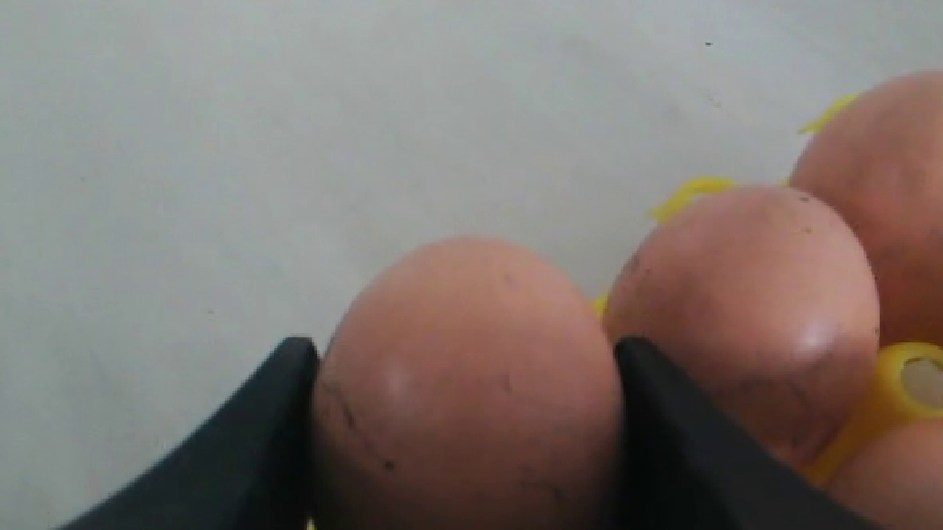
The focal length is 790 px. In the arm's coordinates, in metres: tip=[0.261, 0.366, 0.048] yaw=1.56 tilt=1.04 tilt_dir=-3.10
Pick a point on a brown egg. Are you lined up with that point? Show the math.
Brown egg: pixel (467, 435)
Going straight down, the gripper lands at: (469, 394)
Gap right in the picture ≈ 0.001 m
Gap up in the picture ≈ -0.018 m
Picture right, in the arm's axes = (cos(yaw), sin(yaw)) = (cos(1.56), sin(1.56)) = (0.011, 1.000)
Picture up, in the arm's axes = (-sin(yaw), cos(yaw)) = (-1.000, 0.011)
Move = gap right * picture right + gap up * picture up = 0.001 * (0.011, 1.000) + (-0.018) * (-1.000, 0.011) = (0.018, 0.001) m
Goal = tip + move = (0.261, 0.366) + (0.018, 0.001) = (0.279, 0.367) m
Length of the move = sqrt(0.018^2 + 0.001^2) = 0.018 m
Lined up (within 0.02 m)? 0.018 < 0.02, so yes
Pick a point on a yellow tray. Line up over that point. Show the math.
Yellow tray: pixel (892, 398)
Going straight down, the gripper lands at: (469, 394)
Gap right in the picture ≈ 0.064 m
Gap up in the picture ≈ 0.001 m
Picture right, in the arm's axes = (cos(yaw), sin(yaw)) = (cos(1.56), sin(1.56)) = (0.011, 1.000)
Picture up, in the arm's axes = (-sin(yaw), cos(yaw)) = (-1.000, 0.011)
Move = gap right * picture right + gap up * picture up = 0.064 * (0.011, 1.000) + 0.001 * (-1.000, 0.011) = (0.000, 0.064) m
Goal = tip + move = (0.261, 0.366) + (0.000, 0.064) = (0.261, 0.430) m
Length of the move = sqrt(0.000^2 + 0.064^2) = 0.064 m
Lined up already (within 0.02 m)? 0.064 >= 0.02, so no
